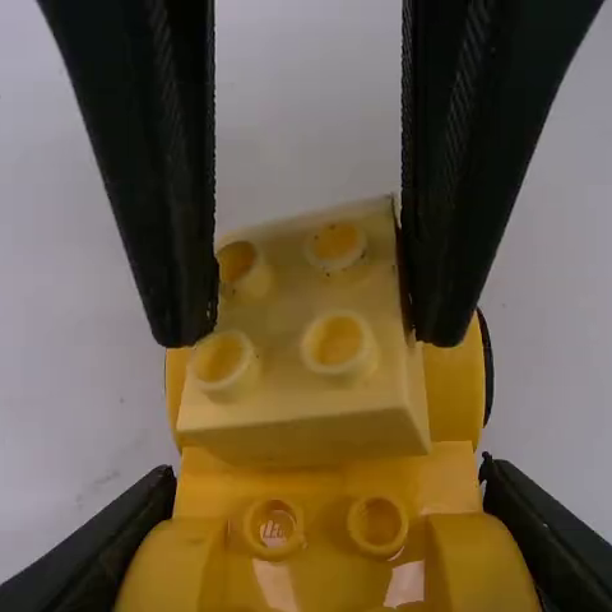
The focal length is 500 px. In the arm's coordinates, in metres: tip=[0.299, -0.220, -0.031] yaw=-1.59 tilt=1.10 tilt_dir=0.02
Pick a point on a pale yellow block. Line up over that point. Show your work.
Pale yellow block: at (281, 408)
Where the gripper would land: (332, 491)
Error right in the image ≈ -0.004 m
Error up in the image ≈ 0.001 m
Image right, in the arm's axes = (cos(yaw), sin(yaw)) = (cos(-1.59), sin(-1.59)) = (-0.019, -1.000)
Image up, in the arm's axes = (-sin(yaw), cos(yaw)) = (1.000, -0.019)
Move = error right · image right + error up · image up = -0.004 · (-0.019, -1.000) + 0.001 · (1.000, -0.019) = (0.001, 0.004) m
Target = tip + move = (0.299, -0.220) + (0.001, 0.004) = (0.300, -0.216) m
Distance to move = √(0.001² + 0.004²) = 0.004 m
Lined up to begin with (within 0.02 m)? 0.004 < 0.02, so yes
